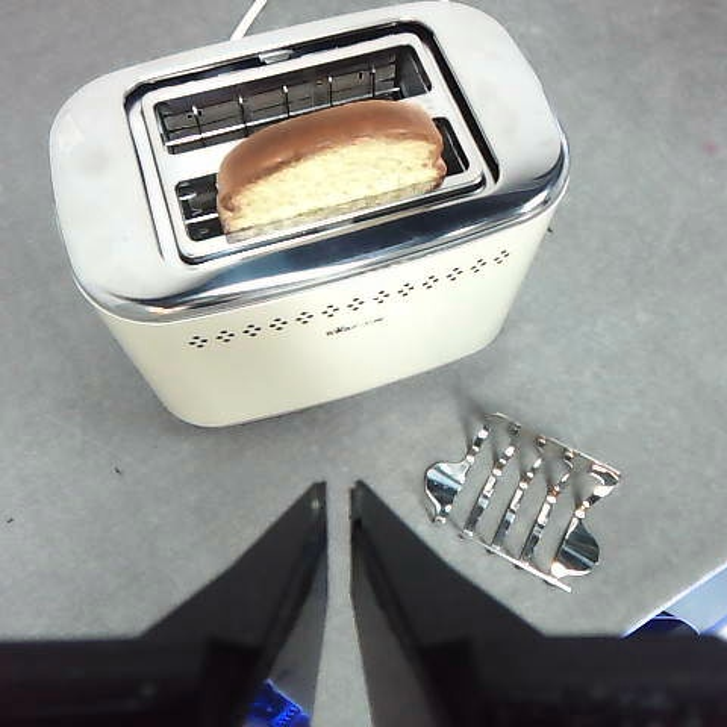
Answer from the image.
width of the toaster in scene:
23.8 centimeters
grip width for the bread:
4.4 centimeters
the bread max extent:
9.9 centimeters
